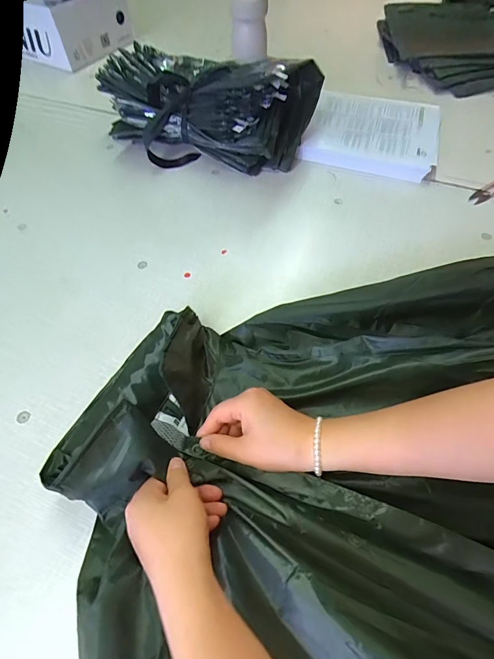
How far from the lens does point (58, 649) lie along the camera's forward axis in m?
0.304

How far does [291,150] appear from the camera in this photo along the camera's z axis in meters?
0.620

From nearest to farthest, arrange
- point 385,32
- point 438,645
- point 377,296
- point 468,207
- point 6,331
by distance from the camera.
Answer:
point 438,645, point 377,296, point 6,331, point 468,207, point 385,32

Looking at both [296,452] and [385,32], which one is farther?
[385,32]

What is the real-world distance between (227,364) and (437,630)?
288 mm

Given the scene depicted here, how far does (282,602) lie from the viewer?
29.7 cm

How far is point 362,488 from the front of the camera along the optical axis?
336 millimetres

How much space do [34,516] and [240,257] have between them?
15.23 inches

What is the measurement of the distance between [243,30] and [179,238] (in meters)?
0.418

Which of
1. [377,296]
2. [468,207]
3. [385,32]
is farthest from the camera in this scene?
[385,32]

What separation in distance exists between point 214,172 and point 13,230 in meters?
0.338

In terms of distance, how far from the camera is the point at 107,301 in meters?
0.489

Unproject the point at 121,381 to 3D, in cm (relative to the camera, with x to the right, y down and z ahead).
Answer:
(-13.0, 5.4, 37.9)

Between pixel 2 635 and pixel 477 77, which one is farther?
pixel 477 77

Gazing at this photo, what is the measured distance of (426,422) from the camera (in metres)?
0.294

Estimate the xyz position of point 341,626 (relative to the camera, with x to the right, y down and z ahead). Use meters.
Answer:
(0.072, 0.225, 0.276)

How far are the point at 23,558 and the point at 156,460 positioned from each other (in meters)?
0.148

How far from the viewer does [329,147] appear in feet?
2.096

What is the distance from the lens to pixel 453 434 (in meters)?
0.285

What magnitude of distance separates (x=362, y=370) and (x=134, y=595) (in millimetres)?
284

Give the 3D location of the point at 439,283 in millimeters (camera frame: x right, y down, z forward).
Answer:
(222, -53, 421)

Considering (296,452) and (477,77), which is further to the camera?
(477,77)

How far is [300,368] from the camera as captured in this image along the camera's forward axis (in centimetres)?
39.2
